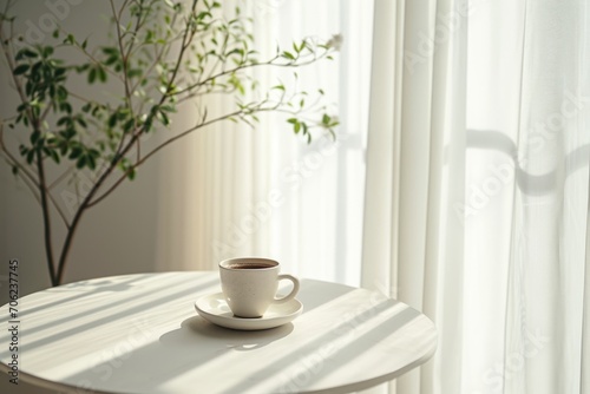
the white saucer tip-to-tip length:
0.14 m
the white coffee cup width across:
0.08 m
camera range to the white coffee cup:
1.44 m
